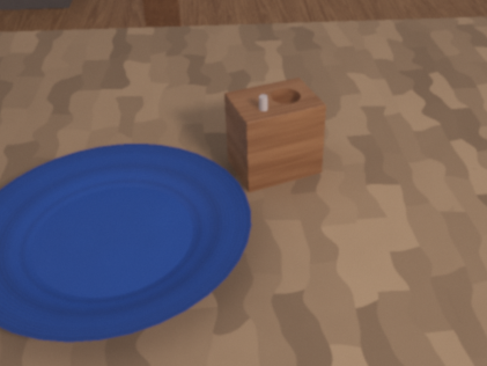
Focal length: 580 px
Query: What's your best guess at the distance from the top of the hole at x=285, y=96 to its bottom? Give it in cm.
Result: 0.8 cm
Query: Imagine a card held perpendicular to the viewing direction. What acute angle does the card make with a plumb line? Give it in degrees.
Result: 39 degrees
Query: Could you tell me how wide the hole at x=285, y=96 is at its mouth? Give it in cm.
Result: 2.3 cm
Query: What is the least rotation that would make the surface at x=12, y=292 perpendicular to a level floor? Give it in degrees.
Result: 76 degrees
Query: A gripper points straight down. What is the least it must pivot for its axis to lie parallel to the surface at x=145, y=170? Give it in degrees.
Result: 71 degrees
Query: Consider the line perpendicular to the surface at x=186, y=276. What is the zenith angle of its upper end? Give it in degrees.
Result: 17 degrees
